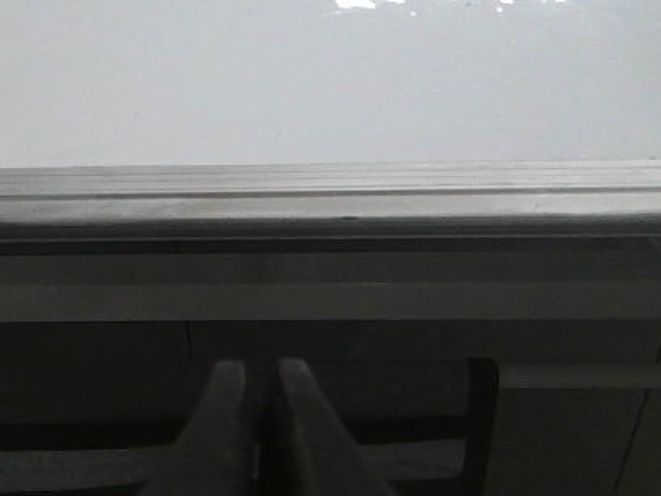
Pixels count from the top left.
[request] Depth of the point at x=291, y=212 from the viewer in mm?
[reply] 236
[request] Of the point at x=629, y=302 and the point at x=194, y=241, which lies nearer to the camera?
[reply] point at x=194, y=241
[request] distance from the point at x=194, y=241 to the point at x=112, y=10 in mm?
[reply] 79
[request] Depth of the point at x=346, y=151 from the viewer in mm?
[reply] 243
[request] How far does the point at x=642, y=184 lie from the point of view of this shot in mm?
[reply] 241
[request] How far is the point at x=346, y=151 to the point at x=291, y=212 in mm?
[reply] 26
